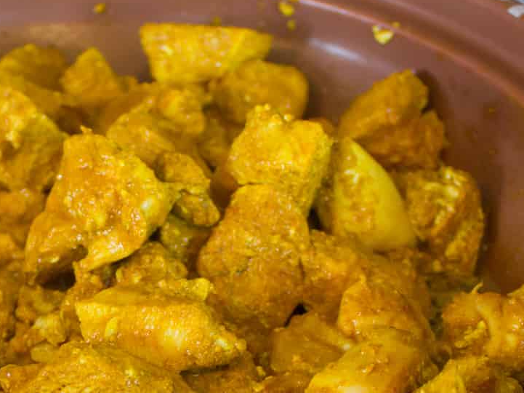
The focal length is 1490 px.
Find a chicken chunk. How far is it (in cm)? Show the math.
Location: (160, 325)
Edges: (76, 308), (243, 343)
Apparent size = sqrt((243 - 76)**2 + (343 - 308)**2) = 171 px
Real size ~ 4.3 cm
Depth = focal length * real size / apparent size = 1490 * 4.3 / 171 = 37.5 cm
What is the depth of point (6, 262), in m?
0.414
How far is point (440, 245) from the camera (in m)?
0.426
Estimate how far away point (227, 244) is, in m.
0.399
